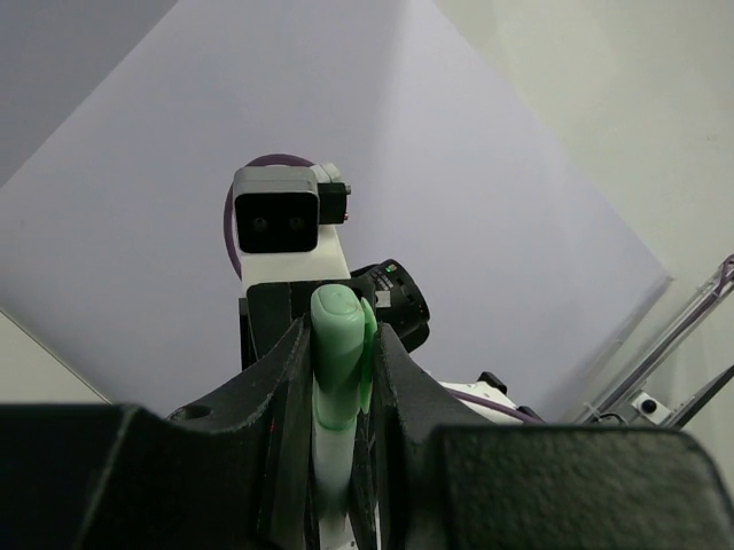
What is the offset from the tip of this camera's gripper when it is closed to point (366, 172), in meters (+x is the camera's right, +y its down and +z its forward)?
(0.008, -0.206, 0.651)

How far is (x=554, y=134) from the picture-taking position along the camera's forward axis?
88.2 centimetres

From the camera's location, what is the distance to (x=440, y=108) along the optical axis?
2.655 feet

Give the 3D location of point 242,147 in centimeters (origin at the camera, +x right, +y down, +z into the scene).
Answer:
(-21.2, -22.6, 77.2)

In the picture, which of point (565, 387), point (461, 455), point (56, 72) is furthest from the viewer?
point (565, 387)

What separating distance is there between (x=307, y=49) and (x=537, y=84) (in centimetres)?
45.8

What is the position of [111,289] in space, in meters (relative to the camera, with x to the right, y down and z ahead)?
(-0.436, 0.020, 0.767)

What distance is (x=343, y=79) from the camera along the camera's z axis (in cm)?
78.4

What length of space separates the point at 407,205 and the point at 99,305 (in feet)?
1.86

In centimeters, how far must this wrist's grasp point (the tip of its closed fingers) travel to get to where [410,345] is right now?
20.4

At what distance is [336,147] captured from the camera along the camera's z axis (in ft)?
2.59

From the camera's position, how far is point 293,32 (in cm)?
76.9

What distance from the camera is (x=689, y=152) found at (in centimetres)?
92.6

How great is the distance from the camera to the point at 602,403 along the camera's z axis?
0.81 m

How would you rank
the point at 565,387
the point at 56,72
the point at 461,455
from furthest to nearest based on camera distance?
the point at 565,387 → the point at 56,72 → the point at 461,455

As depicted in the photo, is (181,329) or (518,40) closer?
(181,329)

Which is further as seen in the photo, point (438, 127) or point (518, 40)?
point (518, 40)

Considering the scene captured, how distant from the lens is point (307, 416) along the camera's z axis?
0.413ft

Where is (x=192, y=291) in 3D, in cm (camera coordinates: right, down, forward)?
(-30.1, 2.4, 77.9)

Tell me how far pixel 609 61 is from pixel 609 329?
54.3cm

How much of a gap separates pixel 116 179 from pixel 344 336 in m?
0.78

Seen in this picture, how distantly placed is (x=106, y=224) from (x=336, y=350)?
77.3cm

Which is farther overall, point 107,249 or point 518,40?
point 518,40

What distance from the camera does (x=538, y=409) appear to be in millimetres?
870

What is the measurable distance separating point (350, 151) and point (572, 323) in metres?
0.54

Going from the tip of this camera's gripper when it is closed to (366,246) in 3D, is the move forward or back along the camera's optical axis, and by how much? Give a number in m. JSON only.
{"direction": "forward", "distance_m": 0.663}

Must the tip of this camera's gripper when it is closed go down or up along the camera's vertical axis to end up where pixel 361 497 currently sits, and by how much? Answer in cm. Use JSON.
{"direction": "down", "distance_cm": 6.3}
